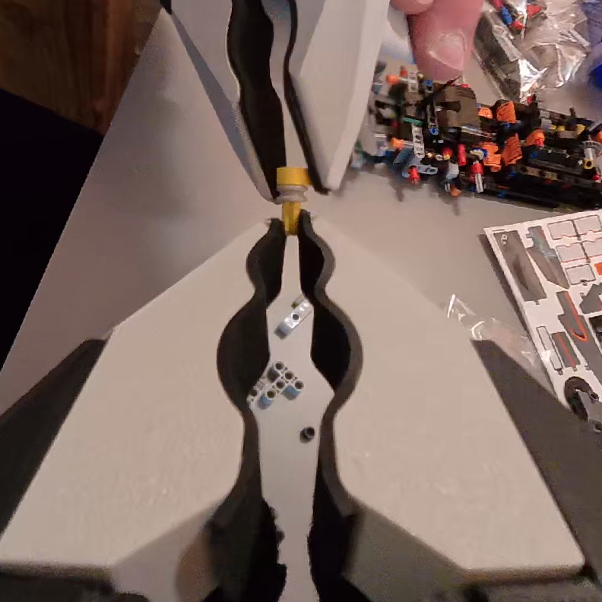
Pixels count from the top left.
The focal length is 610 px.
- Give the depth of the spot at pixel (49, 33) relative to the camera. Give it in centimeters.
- 82.7 centimeters
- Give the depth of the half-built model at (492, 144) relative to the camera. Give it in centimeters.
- 47.6 centimeters
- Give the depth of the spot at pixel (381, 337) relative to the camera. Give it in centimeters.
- 9.6 centimeters
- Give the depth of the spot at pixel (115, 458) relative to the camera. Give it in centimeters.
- 7.5 centimeters
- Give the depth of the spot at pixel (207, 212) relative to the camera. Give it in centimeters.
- 40.0 centimeters
